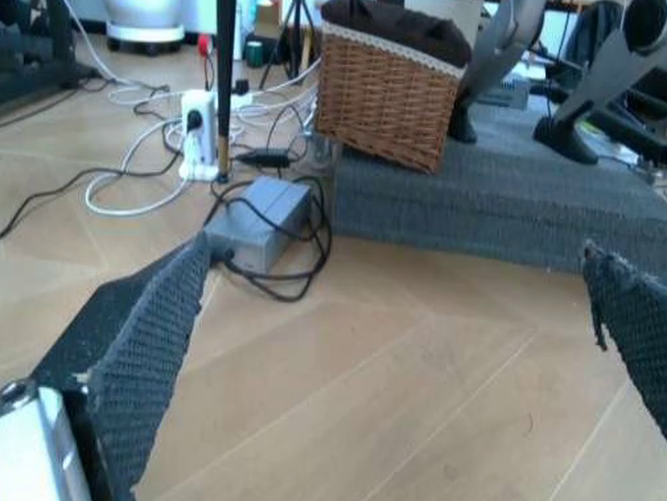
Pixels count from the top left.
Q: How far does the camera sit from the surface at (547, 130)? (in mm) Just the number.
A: 1169
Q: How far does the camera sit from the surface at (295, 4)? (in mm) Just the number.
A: 1885
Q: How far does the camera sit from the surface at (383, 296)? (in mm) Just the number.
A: 783
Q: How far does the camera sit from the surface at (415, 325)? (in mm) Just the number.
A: 728
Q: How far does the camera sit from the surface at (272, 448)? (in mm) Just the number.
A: 531
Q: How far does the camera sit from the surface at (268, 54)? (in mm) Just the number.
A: 2251
